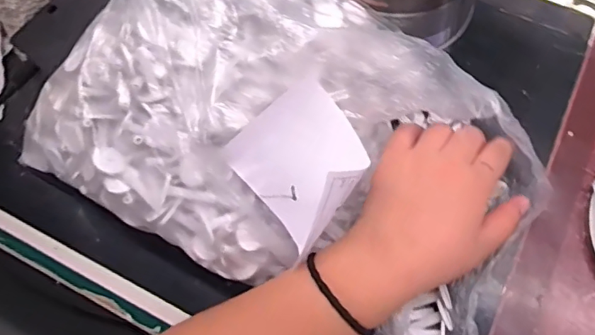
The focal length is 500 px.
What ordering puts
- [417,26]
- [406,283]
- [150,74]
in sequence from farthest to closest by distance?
[417,26]
[150,74]
[406,283]

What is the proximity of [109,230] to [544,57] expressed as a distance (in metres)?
0.37

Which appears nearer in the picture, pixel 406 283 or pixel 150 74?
pixel 406 283

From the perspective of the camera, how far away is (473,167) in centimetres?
29.7

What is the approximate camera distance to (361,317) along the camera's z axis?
28.7cm

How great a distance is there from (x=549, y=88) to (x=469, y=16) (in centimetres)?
9.1

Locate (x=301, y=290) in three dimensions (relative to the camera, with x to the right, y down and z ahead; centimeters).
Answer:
(0.4, 7.2, 30.4)

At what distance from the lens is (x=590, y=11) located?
390 mm

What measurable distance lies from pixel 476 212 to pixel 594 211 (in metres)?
0.10

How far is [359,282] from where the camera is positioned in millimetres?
288

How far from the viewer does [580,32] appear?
38.4 cm

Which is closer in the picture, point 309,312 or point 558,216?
point 309,312

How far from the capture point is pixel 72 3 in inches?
16.80

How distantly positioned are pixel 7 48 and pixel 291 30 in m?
0.30

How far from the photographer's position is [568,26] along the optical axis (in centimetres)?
38.8

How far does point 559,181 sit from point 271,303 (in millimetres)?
224

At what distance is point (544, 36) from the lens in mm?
391

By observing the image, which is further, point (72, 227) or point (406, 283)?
point (72, 227)

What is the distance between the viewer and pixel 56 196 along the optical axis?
414 millimetres

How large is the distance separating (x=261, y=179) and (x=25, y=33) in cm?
23.8

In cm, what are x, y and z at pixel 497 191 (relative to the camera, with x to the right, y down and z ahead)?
(14.2, 1.7, 33.6)

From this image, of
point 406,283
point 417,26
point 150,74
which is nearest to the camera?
point 406,283

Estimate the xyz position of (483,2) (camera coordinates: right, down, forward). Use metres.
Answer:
(0.162, -0.143, 0.404)
